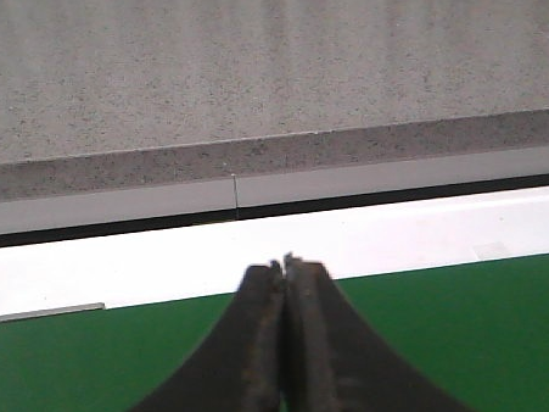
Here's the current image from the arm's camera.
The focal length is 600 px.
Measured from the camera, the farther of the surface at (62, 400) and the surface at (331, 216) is the surface at (331, 216).
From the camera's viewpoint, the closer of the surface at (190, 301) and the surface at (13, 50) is the surface at (190, 301).
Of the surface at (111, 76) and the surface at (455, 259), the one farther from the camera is the surface at (111, 76).
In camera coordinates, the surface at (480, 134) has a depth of 56.6 centimetres.
